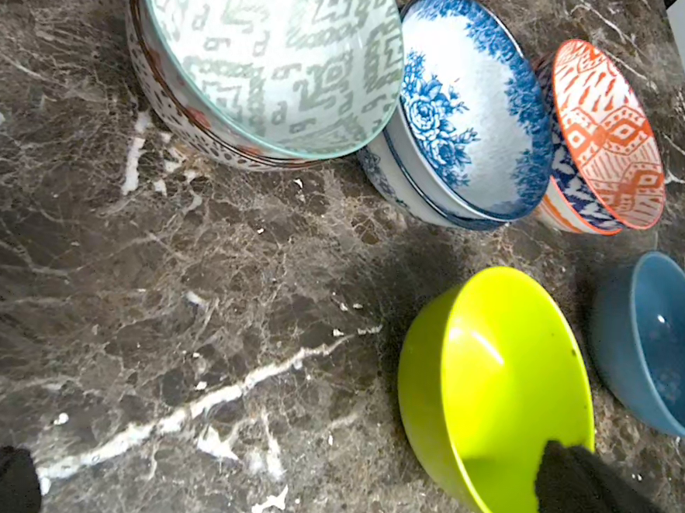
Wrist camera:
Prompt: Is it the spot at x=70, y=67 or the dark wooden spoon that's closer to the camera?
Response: Dark wooden spoon not found.

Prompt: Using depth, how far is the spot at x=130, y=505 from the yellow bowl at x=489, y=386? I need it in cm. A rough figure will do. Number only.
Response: 20

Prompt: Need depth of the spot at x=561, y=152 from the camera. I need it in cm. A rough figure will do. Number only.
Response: 30

